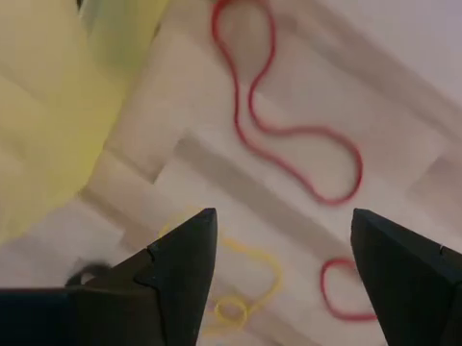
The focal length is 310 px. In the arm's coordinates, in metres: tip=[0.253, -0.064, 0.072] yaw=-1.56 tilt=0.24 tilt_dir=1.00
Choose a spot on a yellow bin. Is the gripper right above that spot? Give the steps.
Yellow bin: pixel (48, 54)
Spot straight below the gripper: (305, 173)
Offset right in the image ≈ -0.163 m
Offset up in the image ≈ 0.071 m
Image right, in the arm's axes = (cos(yaw), sin(yaw)) = (cos(-1.56), sin(-1.56)) = (0.011, -1.000)
Image up, in the arm's axes = (-sin(yaw), cos(yaw)) = (1.000, 0.011)
Move = offset right · image right + offset up · image up = -0.163 · (0.011, -1.000) + 0.071 · (1.000, 0.011) = (0.069, 0.164) m
Target = tip + move = (0.253, -0.064) + (0.069, 0.164) = (0.322, 0.100) m
Distance to move = √(0.069² + 0.164²) = 0.178 m
Lined up (within 0.02 m)? 0.178 ≥ 0.02, so no
